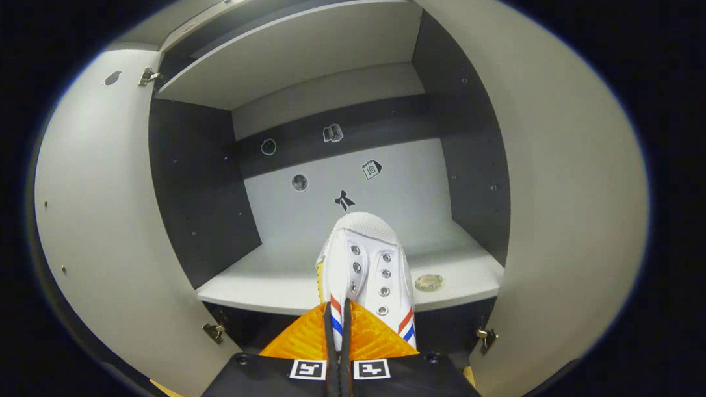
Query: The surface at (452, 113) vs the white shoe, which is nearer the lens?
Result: the white shoe
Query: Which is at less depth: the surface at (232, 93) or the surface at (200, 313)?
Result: the surface at (200, 313)
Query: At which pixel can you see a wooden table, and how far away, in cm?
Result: I can't answer that: there isn't a wooden table in the photo.
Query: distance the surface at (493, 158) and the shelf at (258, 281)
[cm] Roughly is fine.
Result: ~39 cm
